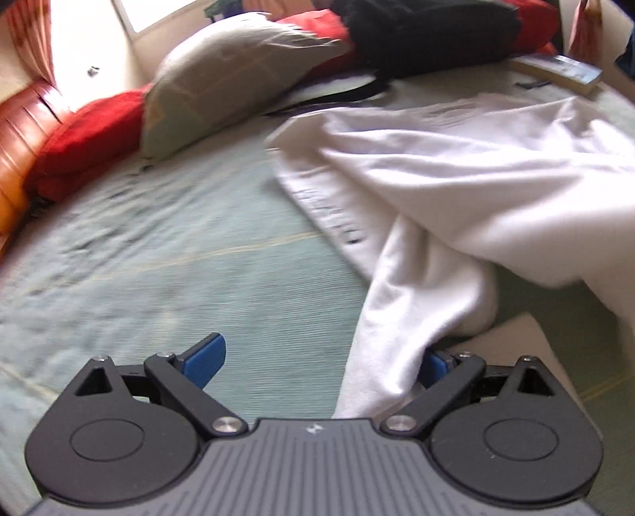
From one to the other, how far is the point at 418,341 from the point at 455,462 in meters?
0.070

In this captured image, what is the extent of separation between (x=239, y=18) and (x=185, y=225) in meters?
0.712

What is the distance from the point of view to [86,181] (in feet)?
2.058

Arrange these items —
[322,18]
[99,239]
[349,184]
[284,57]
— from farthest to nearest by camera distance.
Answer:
1. [322,18]
2. [284,57]
3. [99,239]
4. [349,184]

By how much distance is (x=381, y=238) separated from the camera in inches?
7.72

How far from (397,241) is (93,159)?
0.825 m

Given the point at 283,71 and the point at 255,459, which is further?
the point at 283,71

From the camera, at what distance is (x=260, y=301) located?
0.194m

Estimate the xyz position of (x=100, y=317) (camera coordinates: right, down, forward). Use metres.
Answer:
(-0.210, 0.049, 0.234)

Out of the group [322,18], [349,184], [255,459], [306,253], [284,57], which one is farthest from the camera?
[322,18]

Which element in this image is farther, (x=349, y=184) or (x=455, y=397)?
(x=349, y=184)

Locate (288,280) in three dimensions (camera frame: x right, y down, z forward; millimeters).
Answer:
(-17, 8, 199)

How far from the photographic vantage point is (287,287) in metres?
0.195

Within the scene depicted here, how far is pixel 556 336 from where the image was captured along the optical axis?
0.389 ft

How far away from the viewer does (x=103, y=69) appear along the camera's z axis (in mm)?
1263

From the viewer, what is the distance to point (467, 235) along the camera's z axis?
135 millimetres

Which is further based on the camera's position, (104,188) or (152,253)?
(104,188)

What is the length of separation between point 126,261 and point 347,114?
29.7cm

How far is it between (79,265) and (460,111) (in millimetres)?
547

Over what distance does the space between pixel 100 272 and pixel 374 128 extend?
0.361 m

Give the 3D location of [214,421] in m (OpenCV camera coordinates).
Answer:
(-0.024, 0.037, 0.061)

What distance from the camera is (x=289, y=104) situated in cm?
44.8

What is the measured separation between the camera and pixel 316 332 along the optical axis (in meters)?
0.168
